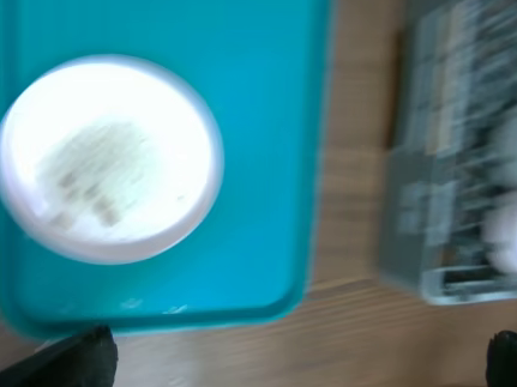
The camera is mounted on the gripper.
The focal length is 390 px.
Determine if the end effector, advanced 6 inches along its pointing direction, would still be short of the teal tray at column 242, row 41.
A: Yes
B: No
A
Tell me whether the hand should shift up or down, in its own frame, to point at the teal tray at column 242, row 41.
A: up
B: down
A
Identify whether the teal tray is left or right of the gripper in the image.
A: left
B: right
A
